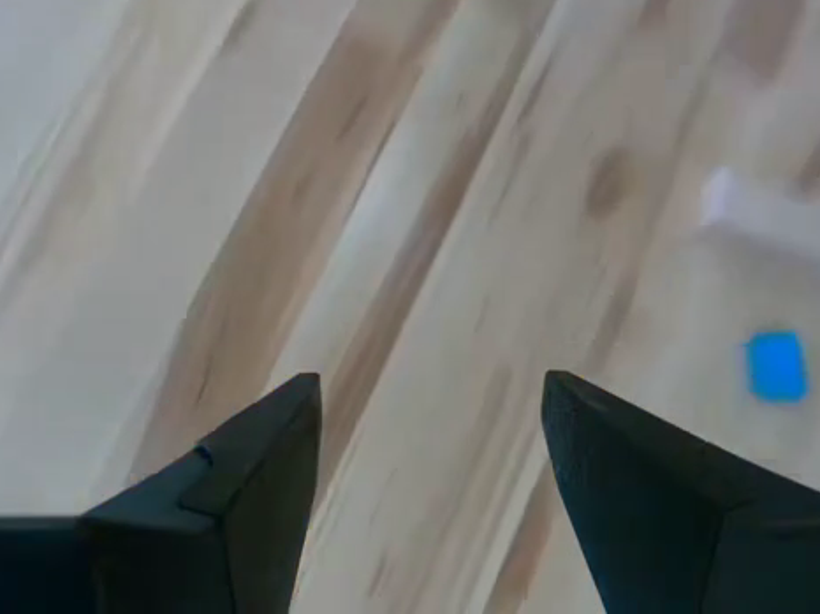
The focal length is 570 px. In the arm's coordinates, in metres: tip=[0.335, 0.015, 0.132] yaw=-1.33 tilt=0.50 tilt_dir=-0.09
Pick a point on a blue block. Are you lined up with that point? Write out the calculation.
Blue block: pixel (775, 363)
Spot straight below the gripper: (353, 386)
Offset right in the picture: about 0.212 m
Offset up in the picture: about 0.010 m
Picture right, in the arm's axes = (cos(yaw), sin(yaw)) = (cos(-1.33), sin(-1.33)) = (0.238, -0.971)
Picture up, in the arm's axes = (-sin(yaw), cos(yaw)) = (0.971, 0.238)
Move = offset right * picture right + offset up * picture up = 0.212 * (0.238, -0.971) + 0.010 * (0.971, 0.238) = (0.060, -0.203) m
Goal = tip + move = (0.335, 0.015) + (0.060, -0.203) = (0.395, -0.188) m
Length of the move = sqrt(0.060^2 + (-0.203)^2) = 0.212 m
Lined up (within 0.02 m)? 0.212 >= 0.02, so no
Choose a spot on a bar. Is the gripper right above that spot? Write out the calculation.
Bar: pixel (806, 227)
Spot straight below the gripper: (353, 386)
Offset right in the picture: about 0.242 m
Offset up in the picture: about 0.081 m
Picture right, in the arm's axes = (cos(yaw), sin(yaw)) = (cos(-1.33), sin(-1.33)) = (0.238, -0.971)
Picture up, in the arm's axes = (-sin(yaw), cos(yaw)) = (0.971, 0.238)
Move = offset right * picture right + offset up * picture up = 0.242 * (0.238, -0.971) + 0.081 * (0.971, 0.238) = (0.136, -0.216) m
Goal = tip + move = (0.335, 0.015) + (0.136, -0.216) = (0.471, -0.201) m
Length of the move = sqrt(0.136^2 + (-0.216)^2) = 0.255 m
Lined up (within 0.02 m)? 0.255 >= 0.02, so no
